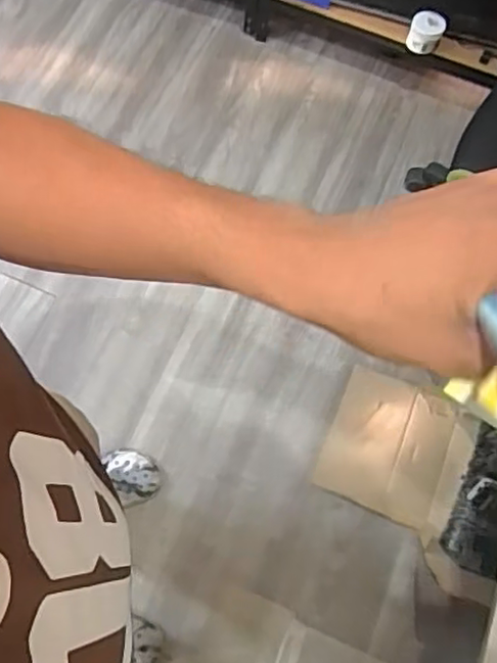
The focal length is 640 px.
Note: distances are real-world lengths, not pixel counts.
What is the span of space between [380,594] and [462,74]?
1.25 metres

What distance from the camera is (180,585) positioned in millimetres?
1283

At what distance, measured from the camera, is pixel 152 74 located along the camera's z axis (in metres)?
1.72

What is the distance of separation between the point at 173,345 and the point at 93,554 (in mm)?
1086

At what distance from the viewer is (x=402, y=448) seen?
4.577ft

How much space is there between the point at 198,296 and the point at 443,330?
111.5 centimetres

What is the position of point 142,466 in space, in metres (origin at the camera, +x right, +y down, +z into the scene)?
(-0.219, 0.272, 1.300)

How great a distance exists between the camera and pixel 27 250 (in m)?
0.34

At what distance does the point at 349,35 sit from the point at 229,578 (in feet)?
4.58

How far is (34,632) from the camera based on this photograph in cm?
26.8

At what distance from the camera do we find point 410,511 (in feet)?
4.46

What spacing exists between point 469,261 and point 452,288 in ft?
0.04

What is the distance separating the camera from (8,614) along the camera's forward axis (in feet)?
0.82

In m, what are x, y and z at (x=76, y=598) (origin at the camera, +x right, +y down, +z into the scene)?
(-0.084, 0.128, 0.309)

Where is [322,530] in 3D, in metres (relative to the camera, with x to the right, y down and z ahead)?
(0.149, 0.410, 1.348)

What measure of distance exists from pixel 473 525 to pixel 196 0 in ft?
4.88

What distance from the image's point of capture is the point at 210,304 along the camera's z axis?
1381 millimetres

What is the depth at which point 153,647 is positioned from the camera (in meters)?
1.20
